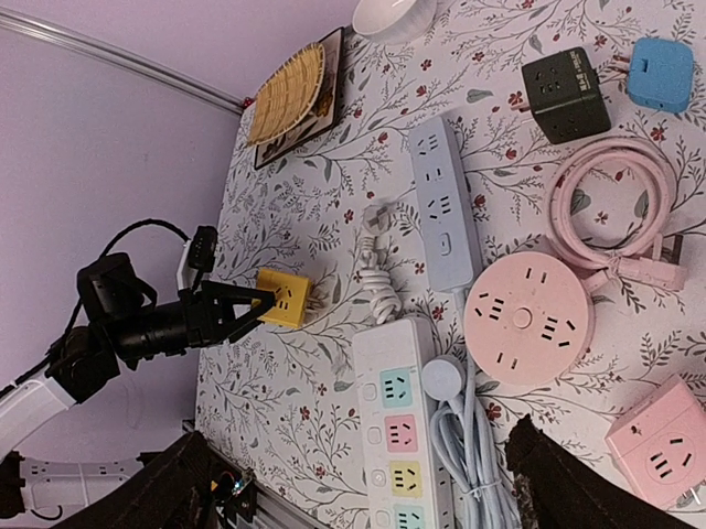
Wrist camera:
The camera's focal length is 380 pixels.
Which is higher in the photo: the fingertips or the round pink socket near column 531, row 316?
the round pink socket near column 531, row 316
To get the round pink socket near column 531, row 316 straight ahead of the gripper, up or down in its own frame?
down
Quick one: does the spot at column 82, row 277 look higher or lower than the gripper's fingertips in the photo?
higher
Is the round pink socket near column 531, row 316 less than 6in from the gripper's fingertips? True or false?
false
